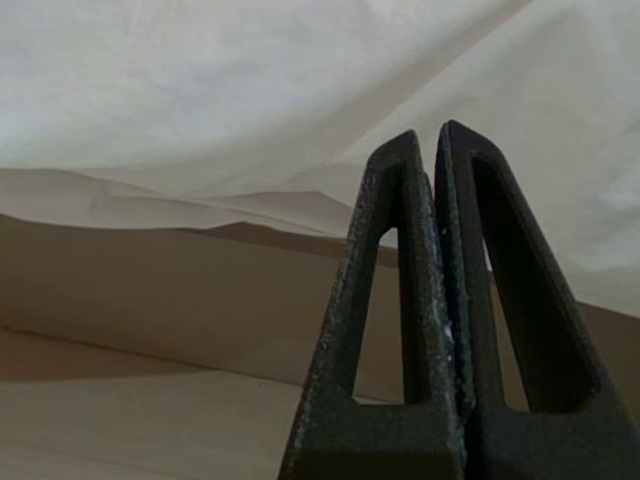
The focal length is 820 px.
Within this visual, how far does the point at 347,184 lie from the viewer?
496 mm

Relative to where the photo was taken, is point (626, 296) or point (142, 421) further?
point (142, 421)

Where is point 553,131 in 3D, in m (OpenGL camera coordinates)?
(0.133, 0.062, -0.461)

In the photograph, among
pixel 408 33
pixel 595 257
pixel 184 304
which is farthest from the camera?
pixel 184 304

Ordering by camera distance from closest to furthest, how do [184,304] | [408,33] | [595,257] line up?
[408,33]
[595,257]
[184,304]

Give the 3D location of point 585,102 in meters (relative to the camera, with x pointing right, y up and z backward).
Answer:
(0.148, 0.077, -0.450)

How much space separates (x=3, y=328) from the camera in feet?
3.181

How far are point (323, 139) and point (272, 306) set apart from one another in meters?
0.383

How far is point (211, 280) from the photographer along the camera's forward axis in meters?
0.823

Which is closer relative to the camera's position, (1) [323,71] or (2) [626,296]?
(1) [323,71]

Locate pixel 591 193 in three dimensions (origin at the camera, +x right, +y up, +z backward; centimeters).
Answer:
(16.0, 2.8, -47.9)

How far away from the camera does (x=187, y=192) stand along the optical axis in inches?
20.41

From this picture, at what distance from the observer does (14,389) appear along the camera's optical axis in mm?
919

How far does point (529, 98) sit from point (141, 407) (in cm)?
60.3

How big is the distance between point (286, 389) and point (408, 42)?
562 mm

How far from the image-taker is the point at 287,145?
46.9 centimetres

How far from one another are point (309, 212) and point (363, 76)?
14.1 cm

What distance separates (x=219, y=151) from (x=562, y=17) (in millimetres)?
201

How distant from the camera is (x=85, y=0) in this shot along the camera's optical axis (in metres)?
0.467

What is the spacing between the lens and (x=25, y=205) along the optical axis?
538mm

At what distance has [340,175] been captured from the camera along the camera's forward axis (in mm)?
503

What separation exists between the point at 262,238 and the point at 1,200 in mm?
270
